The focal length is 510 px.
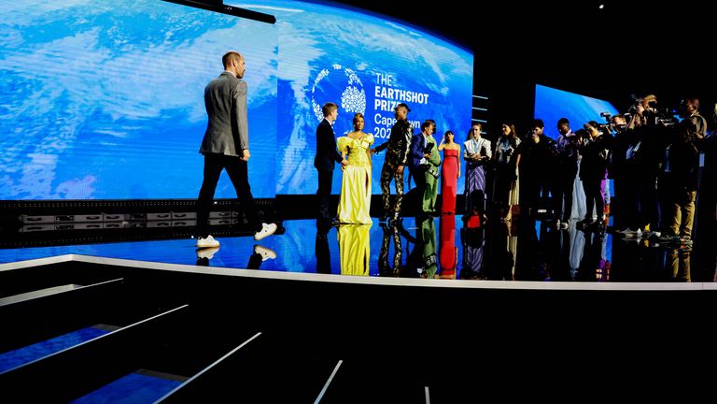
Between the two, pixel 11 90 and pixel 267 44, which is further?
pixel 267 44

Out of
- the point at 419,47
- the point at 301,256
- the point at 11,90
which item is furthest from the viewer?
the point at 419,47

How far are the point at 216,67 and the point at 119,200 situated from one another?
2161 millimetres

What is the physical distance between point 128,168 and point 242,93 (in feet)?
10.1

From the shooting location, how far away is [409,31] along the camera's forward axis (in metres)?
9.64

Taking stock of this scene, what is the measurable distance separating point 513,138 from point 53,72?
6.29 meters

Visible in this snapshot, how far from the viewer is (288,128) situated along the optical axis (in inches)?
313

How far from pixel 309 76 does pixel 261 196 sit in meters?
2.15

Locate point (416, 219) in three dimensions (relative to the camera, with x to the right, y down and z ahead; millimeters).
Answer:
(889, 263, 7777)

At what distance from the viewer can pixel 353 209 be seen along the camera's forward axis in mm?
6578

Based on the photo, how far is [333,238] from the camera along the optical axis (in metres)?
4.73

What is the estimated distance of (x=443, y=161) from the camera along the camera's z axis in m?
9.02

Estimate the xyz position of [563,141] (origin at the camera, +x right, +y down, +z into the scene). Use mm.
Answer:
(3011, -885, 7504)

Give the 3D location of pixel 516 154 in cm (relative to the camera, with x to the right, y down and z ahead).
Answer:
(241, -72, 779)

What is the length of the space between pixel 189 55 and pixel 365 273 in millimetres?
5065

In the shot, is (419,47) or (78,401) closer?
(78,401)

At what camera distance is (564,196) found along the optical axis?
7.52 meters

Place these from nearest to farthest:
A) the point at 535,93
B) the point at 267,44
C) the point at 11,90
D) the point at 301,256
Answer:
the point at 301,256 < the point at 11,90 < the point at 267,44 < the point at 535,93

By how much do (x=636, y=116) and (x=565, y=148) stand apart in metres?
1.78

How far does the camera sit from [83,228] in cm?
584

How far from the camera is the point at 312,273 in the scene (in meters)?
2.59

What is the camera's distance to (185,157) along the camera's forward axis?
6746mm

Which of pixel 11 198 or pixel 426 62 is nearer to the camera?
pixel 11 198
